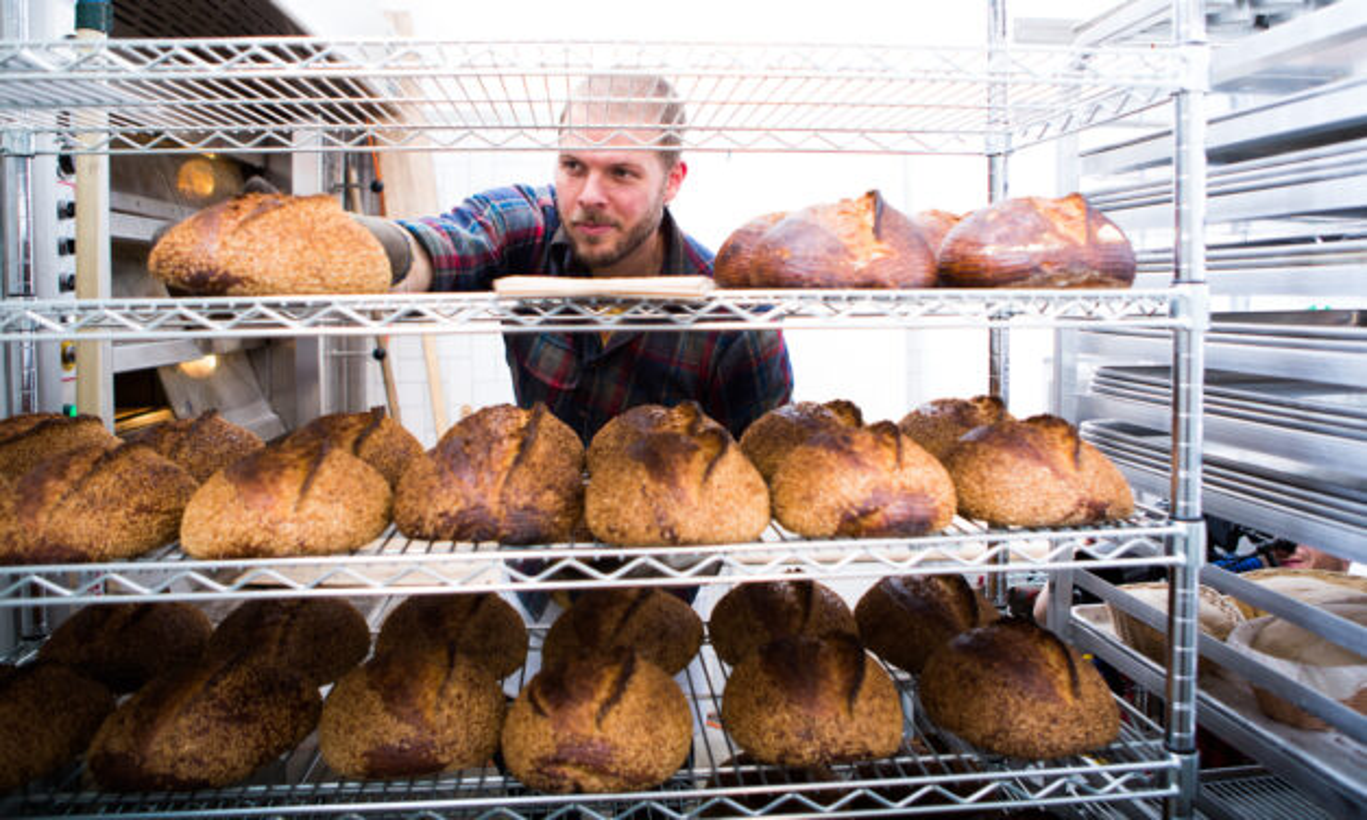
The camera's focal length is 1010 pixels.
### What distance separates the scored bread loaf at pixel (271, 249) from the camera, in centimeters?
105.4

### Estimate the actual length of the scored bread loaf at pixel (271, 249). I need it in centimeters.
24.0

